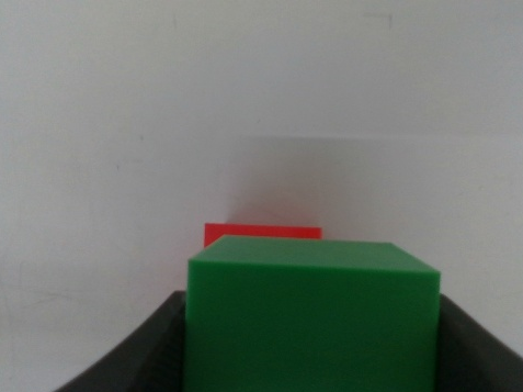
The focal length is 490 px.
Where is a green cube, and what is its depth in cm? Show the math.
Location: (314, 311)
Edge pixels: (187, 314), (436, 323)
Size in pixels = √((436 - 187)² + (323 - 314)²) = 249 px
Actual size ≈ 5.3 cm
Distance from the camera = focal length × actual size / size in pixels = 490 × 5.3 / 249 = 10.4 cm
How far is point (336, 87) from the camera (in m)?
0.260
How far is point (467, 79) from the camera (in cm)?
25.7
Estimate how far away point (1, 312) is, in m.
0.255
